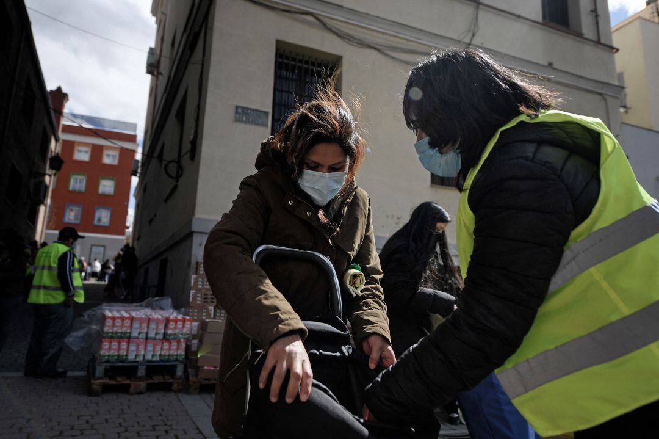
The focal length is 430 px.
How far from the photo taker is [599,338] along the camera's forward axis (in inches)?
40.6

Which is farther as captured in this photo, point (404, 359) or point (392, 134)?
point (392, 134)

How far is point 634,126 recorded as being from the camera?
10.2 m

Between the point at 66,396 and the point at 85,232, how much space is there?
36.1 meters

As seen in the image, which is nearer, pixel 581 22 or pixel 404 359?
pixel 404 359

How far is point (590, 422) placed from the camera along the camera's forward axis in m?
1.04

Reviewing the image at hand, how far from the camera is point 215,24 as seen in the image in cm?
656

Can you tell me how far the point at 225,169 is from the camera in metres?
6.35

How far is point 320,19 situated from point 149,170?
402 inches

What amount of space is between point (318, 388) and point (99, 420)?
3.71 metres

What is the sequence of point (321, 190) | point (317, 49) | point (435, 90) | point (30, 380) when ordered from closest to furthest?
1. point (435, 90)
2. point (321, 190)
3. point (30, 380)
4. point (317, 49)

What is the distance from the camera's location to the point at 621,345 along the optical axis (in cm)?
101

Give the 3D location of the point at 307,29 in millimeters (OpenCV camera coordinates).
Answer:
(-369, -3145, 7203)

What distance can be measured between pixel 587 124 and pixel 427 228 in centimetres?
260

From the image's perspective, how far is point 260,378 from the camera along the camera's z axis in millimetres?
1144

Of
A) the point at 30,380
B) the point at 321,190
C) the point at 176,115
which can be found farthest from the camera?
the point at 176,115

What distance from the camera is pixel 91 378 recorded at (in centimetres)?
478

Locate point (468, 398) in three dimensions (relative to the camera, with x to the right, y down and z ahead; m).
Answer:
(0.68, 0.88, 2.13)

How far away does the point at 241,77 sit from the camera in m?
6.61

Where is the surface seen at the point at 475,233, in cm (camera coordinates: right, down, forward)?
(37, 4, 111)

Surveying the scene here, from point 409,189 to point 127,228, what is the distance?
37668mm

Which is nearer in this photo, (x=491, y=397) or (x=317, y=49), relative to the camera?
(x=491, y=397)

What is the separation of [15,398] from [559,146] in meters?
5.42
